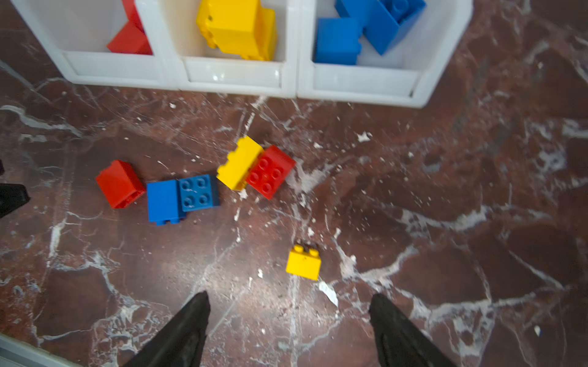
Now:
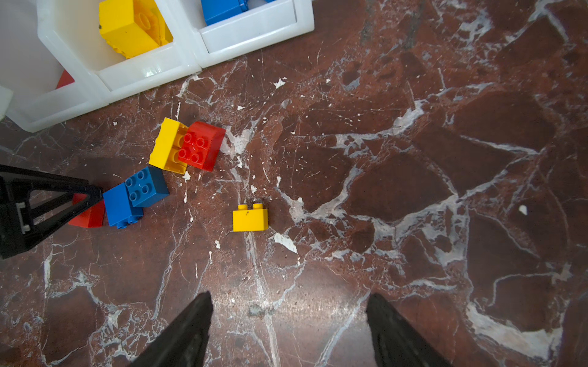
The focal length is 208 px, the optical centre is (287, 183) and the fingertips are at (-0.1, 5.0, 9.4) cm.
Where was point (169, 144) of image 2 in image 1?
[244, 166]
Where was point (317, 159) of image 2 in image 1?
[380, 225]
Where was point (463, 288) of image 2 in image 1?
out of view
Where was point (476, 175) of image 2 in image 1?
[510, 289]
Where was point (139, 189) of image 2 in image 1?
[194, 196]
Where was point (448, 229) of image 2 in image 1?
[474, 327]
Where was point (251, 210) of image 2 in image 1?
[309, 257]
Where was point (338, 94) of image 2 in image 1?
[416, 171]
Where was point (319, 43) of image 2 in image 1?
[412, 113]
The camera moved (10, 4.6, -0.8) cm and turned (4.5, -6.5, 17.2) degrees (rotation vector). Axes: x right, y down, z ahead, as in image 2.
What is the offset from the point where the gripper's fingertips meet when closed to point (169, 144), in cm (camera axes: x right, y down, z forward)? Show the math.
Same point in image 1: (244, 166)
Lens distortion: small
With the camera's turn undone = (244, 166) rotated by (-4.5, 6.5, -17.2) degrees = (267, 192)
Parallax in x = 267 - 169 = 98 px
Pixels from centre = 267 - 287 = -20 px
Depth = (focal length × move right - pixels from centre × move ahead) / parallax = (208 × 10 - (-20) × (-0.8)) / 98 = (2080 - 16) / 98 = 2064 / 98 = 21.1 cm
Right of the camera ≈ -12.1 cm
Down from the camera ≈ -3.8 cm
From the fingertips = (right, down, depth) - fingertips = (-12.1, -3.8, 21.1) - (-0.1, 5.0, 9.4) = (-12.0, -8.8, 11.7) cm
If I closed now, would that point be between the fingertips? no
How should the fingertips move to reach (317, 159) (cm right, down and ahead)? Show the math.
Same point in image 1: (380, 225)
Lens distortion: small
With the camera's turn undone = (380, 225) rotated by (-4.5, 6.5, -17.2) degrees = (423, 210)
Parallax in x = 423 - 317 = 106 px
Pixels from centre = 423 - 287 = 136 px
Depth = (focal length × move right - pixels from centre × move ahead) / parallax = (208 × 10 - 136 × (-0.8)) / 106 = (2080 - (-108.8)) / 106 = 2188.8 / 106 = 20.6 cm
Right of the camera = (x - centre x) × depth / focal length = (317 - 287) × 20.6 / 208 = 3.0 cm
Down from the camera = (y - centre y) × depth / focal length = (159 - 183) × 20.6 / 208 = -2.4 cm
From the fingertips = (right, down, depth) - fingertips = (3.0, -2.4, 20.6) - (-0.1, 5.0, 9.4) = (3.1, -7.4, 11.2) cm
If I closed now, would that point be between the fingertips? no
